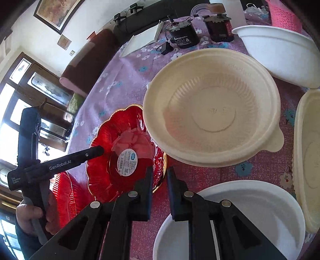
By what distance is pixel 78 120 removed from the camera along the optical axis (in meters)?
0.35

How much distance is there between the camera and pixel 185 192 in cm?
7.5

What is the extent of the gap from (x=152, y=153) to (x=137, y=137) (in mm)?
44

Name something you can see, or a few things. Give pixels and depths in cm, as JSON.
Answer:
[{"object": "white bowl", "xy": [250, 210], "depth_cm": 8.3}]

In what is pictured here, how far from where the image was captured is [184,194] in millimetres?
73

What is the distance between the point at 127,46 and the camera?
41.6cm

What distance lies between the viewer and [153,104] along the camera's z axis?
14.7cm

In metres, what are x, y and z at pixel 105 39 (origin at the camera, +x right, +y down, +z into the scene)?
(-0.689, -1.306, 1.117)

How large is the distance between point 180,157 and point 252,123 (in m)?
0.09

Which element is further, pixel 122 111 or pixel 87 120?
pixel 87 120

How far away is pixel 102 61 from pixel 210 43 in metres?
1.45

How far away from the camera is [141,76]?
0.842 feet

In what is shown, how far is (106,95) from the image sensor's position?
0.31 metres

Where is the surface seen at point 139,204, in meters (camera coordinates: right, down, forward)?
(-0.011, 0.041, 0.067)

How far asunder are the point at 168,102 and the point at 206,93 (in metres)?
0.05

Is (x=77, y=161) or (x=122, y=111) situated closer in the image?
(x=77, y=161)

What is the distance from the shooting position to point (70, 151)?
0.31 metres

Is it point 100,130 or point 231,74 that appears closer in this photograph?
point 231,74
